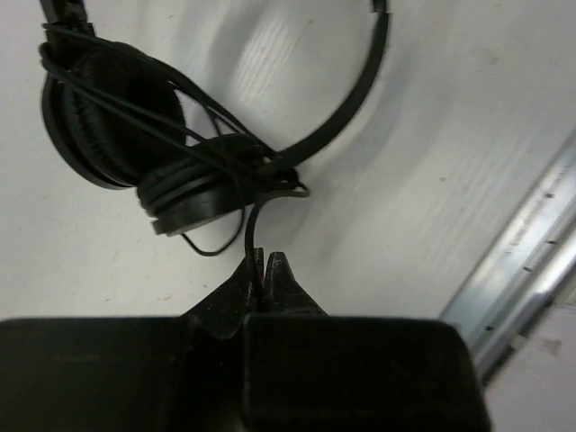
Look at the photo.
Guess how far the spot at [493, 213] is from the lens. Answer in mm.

around 191 mm

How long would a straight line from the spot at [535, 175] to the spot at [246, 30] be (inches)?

around 7.4 in

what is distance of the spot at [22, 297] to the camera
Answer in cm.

around 30.6 cm

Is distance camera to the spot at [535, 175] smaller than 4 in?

nope

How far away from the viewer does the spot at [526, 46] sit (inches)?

around 7.1 in

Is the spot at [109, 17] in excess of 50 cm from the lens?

nope

